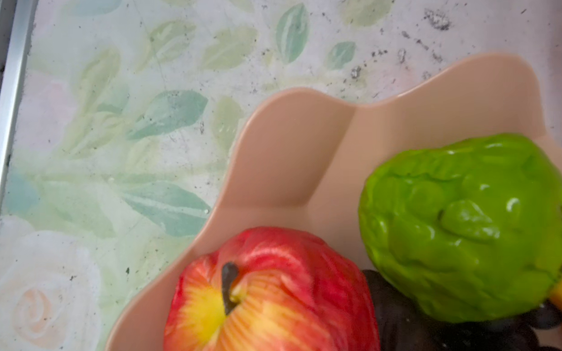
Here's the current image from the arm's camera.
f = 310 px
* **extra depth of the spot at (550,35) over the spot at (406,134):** 7.4 cm.
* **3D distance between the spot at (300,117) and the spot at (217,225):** 5.2 cm.
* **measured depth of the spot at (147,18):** 19.1 cm.
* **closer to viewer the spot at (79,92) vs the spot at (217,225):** The spot at (217,225).
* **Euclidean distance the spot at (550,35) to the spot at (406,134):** 15.8 cm.
